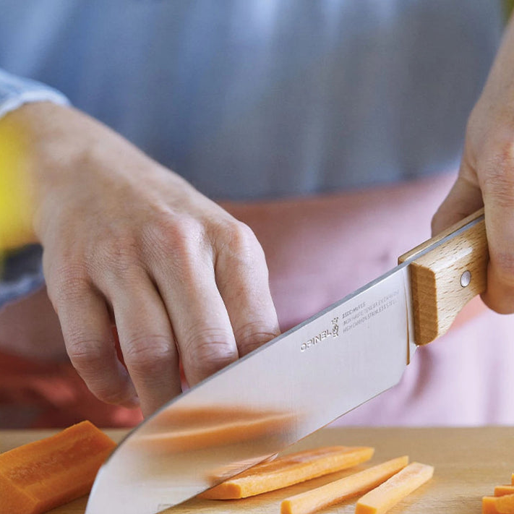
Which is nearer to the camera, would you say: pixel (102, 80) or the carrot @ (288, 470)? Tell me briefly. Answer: the carrot @ (288, 470)
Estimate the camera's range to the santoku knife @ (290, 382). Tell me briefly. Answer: Maybe 571 mm.
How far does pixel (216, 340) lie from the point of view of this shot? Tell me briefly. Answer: Somewhere near 548 mm.
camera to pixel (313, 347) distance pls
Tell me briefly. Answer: 571 mm, roughly.
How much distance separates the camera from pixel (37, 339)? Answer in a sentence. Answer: The depth is 748 mm.
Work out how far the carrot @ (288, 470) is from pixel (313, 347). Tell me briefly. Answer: Roughly 62 mm.
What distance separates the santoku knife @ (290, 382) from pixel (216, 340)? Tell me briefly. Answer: Around 41 mm, point to point.
